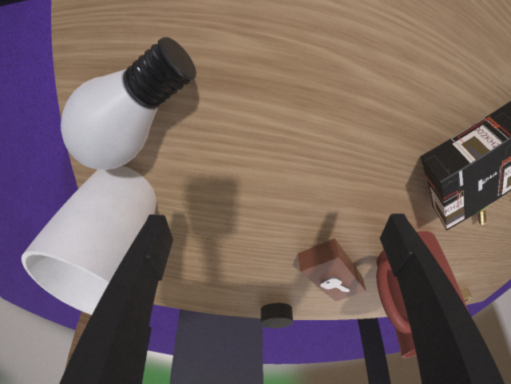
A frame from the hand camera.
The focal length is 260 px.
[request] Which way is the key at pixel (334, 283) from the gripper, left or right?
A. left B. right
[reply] B. right
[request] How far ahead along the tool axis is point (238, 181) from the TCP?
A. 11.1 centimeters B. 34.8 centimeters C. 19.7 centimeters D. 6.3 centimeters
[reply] D. 6.3 centimeters
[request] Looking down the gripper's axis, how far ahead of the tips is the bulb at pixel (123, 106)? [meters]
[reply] 0.018 meters
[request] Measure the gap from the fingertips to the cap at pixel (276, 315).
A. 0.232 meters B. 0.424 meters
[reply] A. 0.232 meters
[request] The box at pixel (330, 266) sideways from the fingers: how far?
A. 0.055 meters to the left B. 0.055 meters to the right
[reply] B. 0.055 meters to the right
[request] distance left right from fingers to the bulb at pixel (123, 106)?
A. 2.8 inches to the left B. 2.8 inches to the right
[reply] A. 2.8 inches to the left
